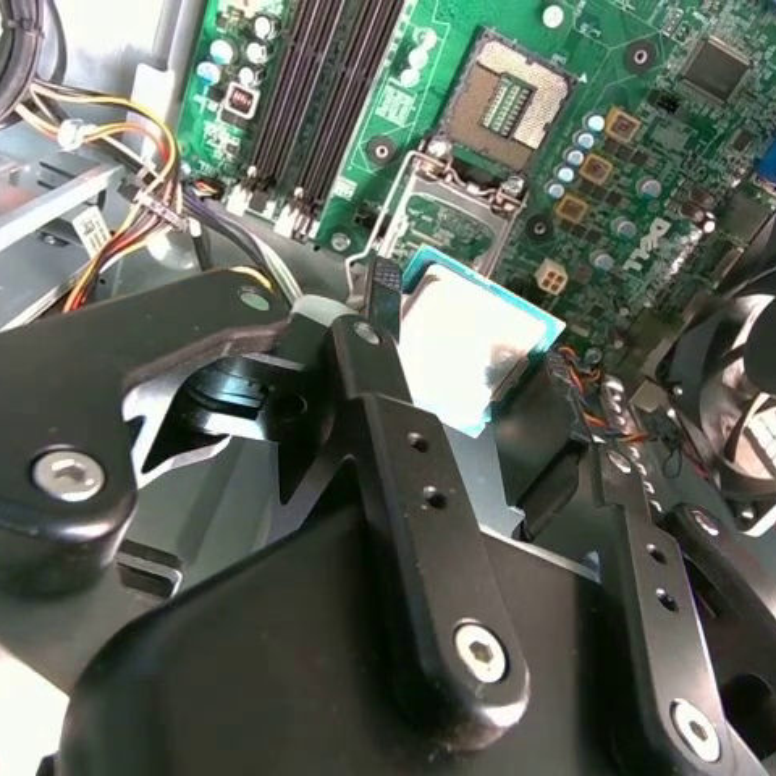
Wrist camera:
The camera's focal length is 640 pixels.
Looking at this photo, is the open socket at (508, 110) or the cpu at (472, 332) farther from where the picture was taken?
open socket
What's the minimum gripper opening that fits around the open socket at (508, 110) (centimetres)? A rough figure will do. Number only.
4
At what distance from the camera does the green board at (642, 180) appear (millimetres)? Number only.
262
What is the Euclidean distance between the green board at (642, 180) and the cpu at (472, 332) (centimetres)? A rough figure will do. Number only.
16
